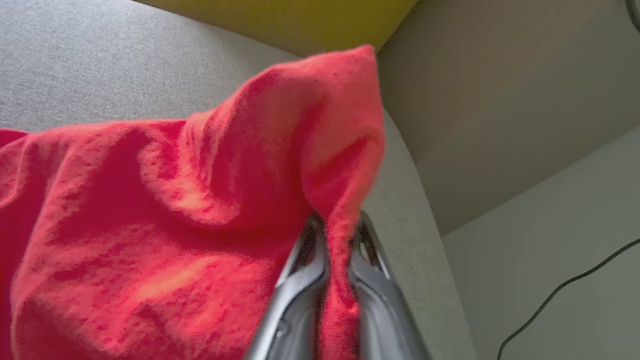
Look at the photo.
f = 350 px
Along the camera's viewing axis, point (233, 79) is 0.308 meters out.
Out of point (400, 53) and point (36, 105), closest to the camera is point (36, 105).
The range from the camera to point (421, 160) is 0.376 meters.
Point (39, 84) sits 0.211 meters from the camera.
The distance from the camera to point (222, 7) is 0.359 meters.
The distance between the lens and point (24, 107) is 0.199 meters.
